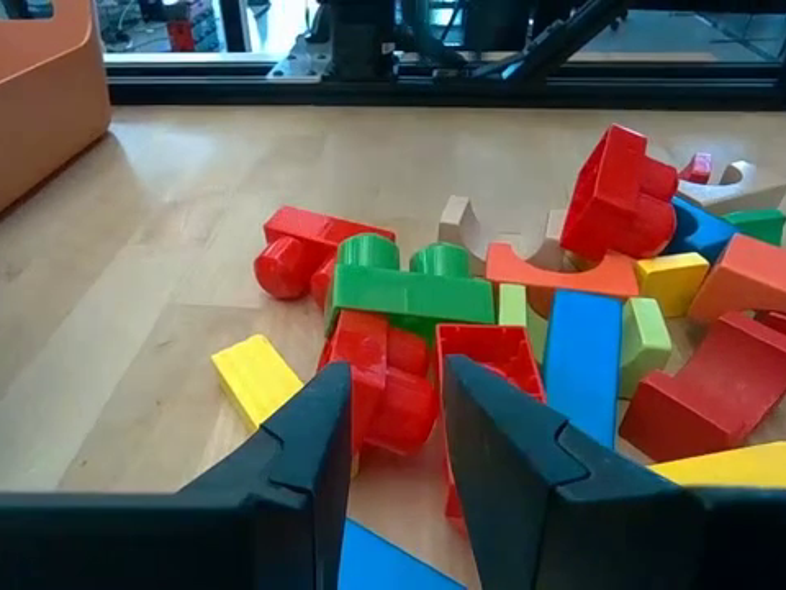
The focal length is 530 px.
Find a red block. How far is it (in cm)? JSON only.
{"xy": [695, 412], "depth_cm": 16.3}
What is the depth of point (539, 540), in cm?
6.3
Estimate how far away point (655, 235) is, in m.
0.220
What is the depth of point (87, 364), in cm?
23.3
